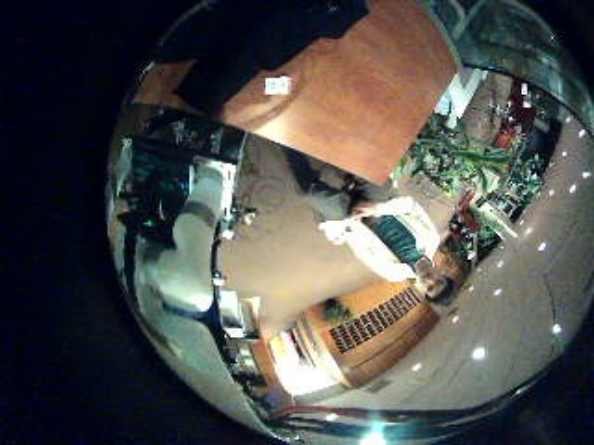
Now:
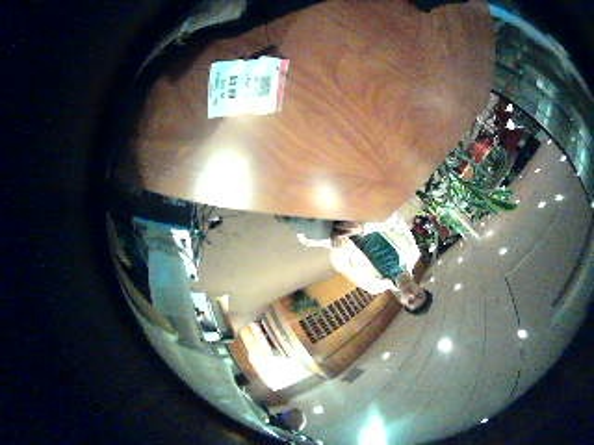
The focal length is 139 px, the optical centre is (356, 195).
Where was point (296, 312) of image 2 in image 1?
[327, 321]
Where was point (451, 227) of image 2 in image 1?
[488, 227]
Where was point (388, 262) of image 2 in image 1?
[405, 246]
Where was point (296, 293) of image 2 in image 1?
[328, 302]
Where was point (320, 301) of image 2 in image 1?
[352, 310]
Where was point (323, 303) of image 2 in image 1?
[356, 313]
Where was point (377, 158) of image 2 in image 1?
[340, 115]
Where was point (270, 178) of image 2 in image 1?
[282, 122]
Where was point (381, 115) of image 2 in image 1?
[331, 90]
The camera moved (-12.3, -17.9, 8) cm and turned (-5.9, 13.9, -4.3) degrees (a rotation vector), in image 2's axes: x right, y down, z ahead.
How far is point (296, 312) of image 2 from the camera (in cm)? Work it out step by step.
Match in image 1: (327, 321)
Lens distortion: too large to triangulate
Depth ≈ 307.4 cm
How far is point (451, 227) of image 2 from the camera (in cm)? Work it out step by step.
Match in image 1: (488, 227)
Lens distortion: too large to triangulate
Depth ≈ 457.2 cm
